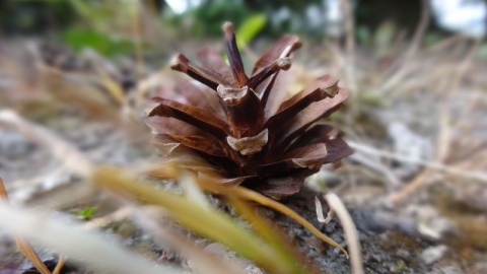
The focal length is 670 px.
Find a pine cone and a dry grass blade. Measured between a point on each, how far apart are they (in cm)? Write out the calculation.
Pine cone: pixel (249, 120), depth: about 14.9 cm
Dry grass blade: pixel (268, 204), depth: about 13.7 cm
Difference in the image plane: about 1.8 cm
Depth difference = 14.9 - 13.7 = 1.2 cm
Straight-line distance = sqrt(difference in the image plane^2 + depth difference^2) = sqrt(1.8^2 + 1.2^2) = 2.2 cm
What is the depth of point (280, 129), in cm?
15.5
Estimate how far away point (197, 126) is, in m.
0.15
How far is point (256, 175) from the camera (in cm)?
14.9
